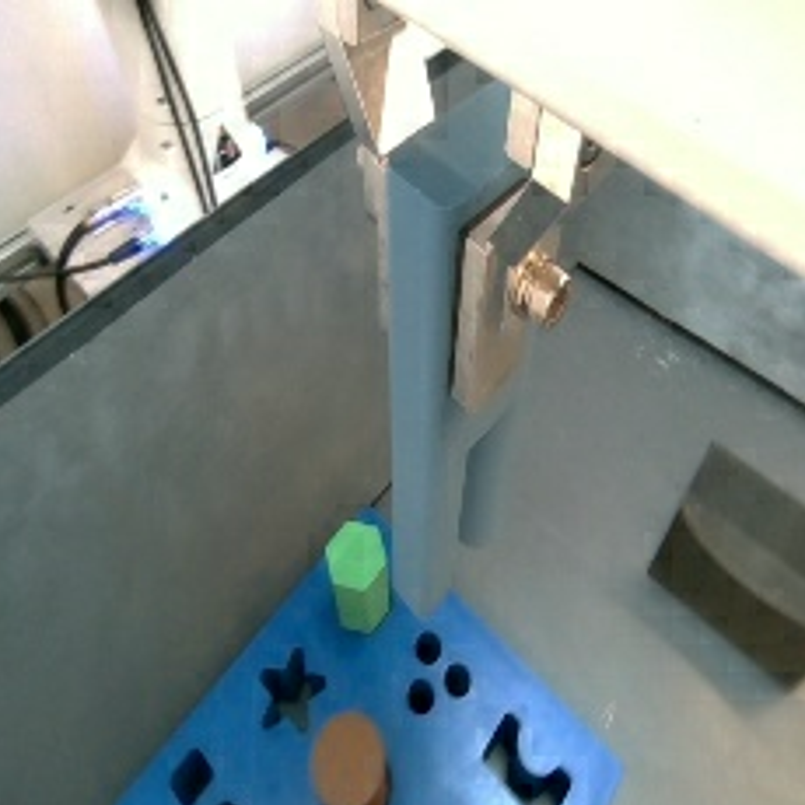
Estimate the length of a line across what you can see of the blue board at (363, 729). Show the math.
Actual span ≈ 26.5 cm
Endpoints: (180, 729), (586, 729)
Apparent span = 586 − 180 = 406 px
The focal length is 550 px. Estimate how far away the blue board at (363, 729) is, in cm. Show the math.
Depth = focal length × actual span / apparent span = 550 × 26.5 / 406 = 35.9 cm
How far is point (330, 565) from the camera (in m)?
0.355
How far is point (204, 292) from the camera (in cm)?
41.0
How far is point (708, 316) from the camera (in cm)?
57.3
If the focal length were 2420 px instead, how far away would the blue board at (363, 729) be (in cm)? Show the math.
Depth = focal length × actual span / apparent span = 2420 × 26.5 / 406 = 158.0 cm
